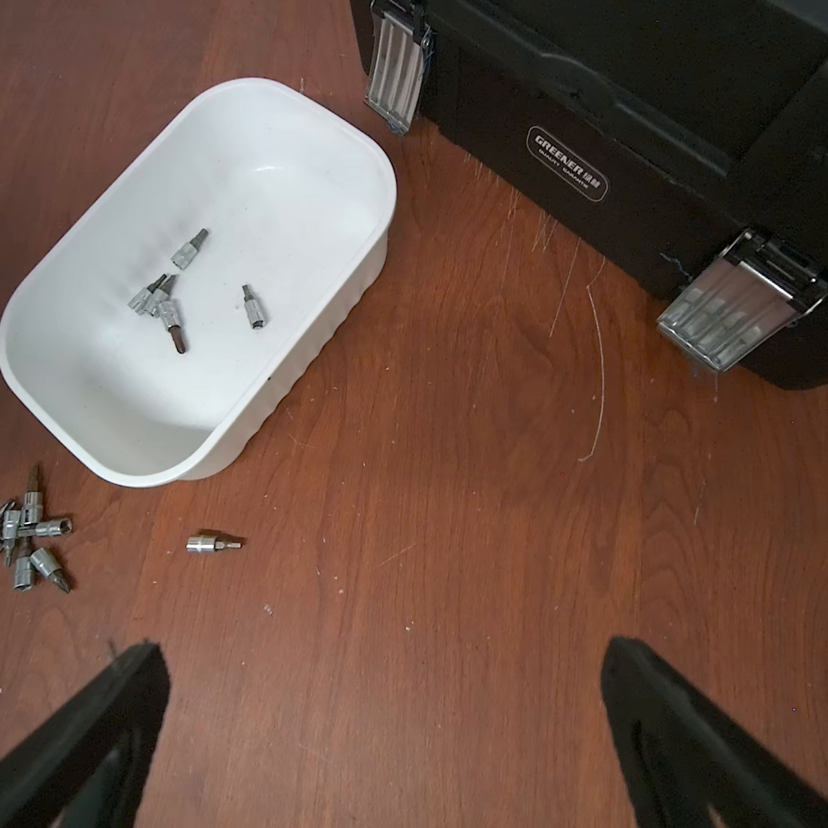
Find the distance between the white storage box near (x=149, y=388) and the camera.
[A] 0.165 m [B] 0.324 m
B
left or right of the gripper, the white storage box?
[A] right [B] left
B
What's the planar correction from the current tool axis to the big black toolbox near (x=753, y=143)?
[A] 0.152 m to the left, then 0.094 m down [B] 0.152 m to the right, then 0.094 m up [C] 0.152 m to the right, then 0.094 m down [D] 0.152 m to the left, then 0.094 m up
B
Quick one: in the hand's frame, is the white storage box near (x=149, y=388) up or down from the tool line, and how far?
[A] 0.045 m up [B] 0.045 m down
B
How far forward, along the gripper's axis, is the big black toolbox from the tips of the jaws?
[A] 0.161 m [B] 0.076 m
A
